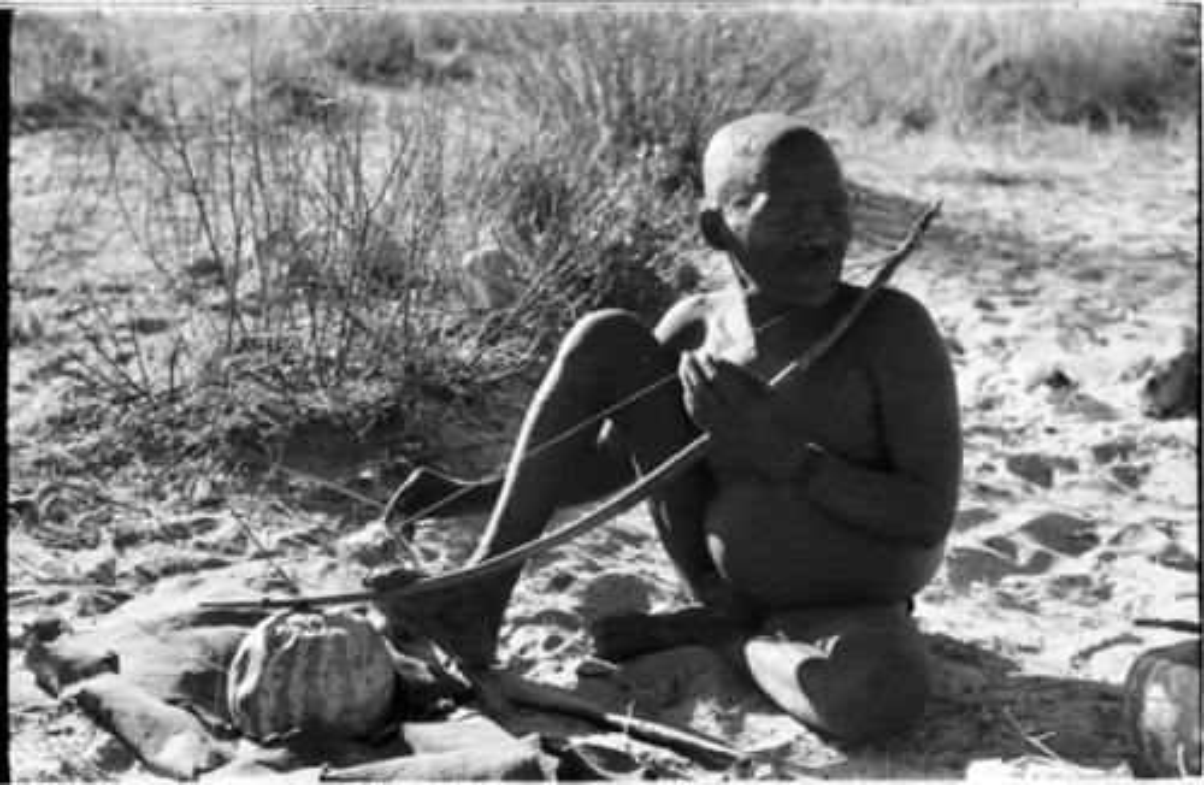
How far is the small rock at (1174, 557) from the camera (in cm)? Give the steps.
Opposite edges: (1161, 550), (1198, 570)
Actual size: about 9.9 cm
Apparent size = sqrt((1198 - 1161)^2 + (570 - 550)^2) = 42 px
Focal length: about 2030 px
Depth = focal length * actual size / apparent size = 2030 * 9.9 / 42 = 478.5 cm
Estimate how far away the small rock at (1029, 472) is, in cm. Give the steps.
Opposite edges: (1005, 458), (1054, 475)
Actual size: about 13.9 cm
Apparent size = sqrt((1054 - 1005)^2 + (475 - 458)^2) = 52 px
Depth = focal length * actual size / apparent size = 2030 * 13.9 / 52 = 542.6 cm
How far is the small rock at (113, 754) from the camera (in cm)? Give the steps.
Opposite edges: (96, 740), (130, 768)
Actual size: about 7.7 cm
Apparent size = sqrt((130 - 96)^2 + (768 - 740)^2) = 44 px
Depth = focal length * actual size / apparent size = 2030 * 7.7 / 44 = 355.2 cm
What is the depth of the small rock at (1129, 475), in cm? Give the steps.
Opposite edges: (1109, 467), (1149, 470)
Actual size: about 10.8 cm
Apparent size = sqrt((1149 - 1109)^2 + (470 - 467)^2) = 40 px
Depth = focal length * actual size / apparent size = 2030 * 10.8 / 40 = 548.1 cm
